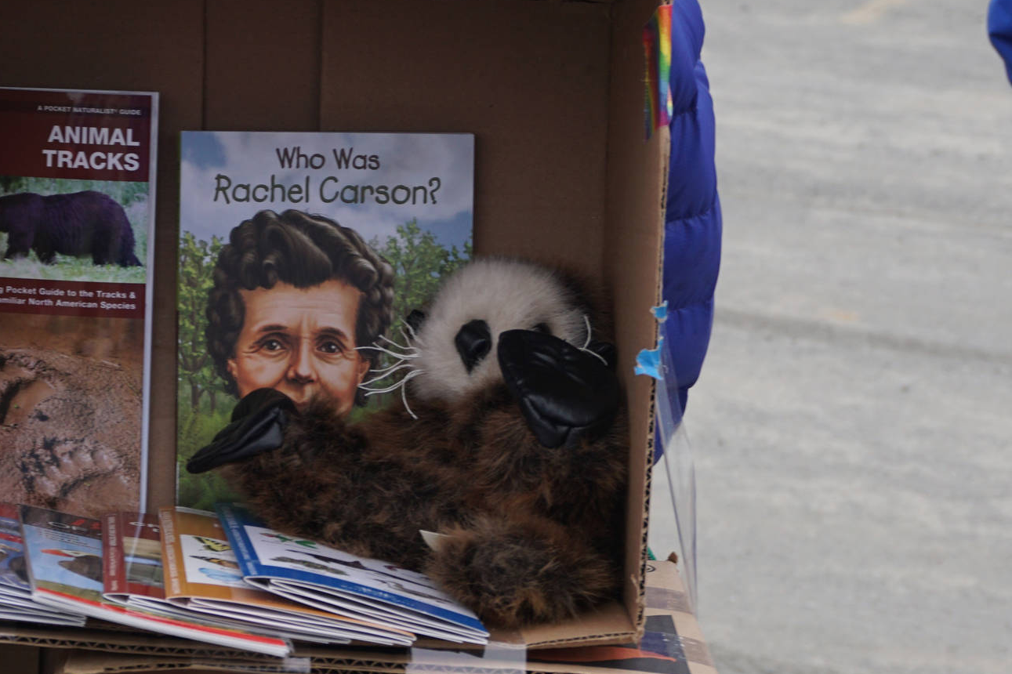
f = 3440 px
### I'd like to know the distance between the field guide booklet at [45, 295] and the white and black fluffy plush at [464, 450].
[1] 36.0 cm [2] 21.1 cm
[2]

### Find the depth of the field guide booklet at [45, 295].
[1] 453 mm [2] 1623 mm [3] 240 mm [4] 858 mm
[2]

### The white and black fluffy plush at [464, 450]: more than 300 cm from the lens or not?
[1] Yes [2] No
[2]

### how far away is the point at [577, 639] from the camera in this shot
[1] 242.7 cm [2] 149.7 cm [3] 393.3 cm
[2]

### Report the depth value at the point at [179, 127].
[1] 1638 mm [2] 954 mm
[1]

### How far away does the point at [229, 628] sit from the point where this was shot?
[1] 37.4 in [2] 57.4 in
[2]

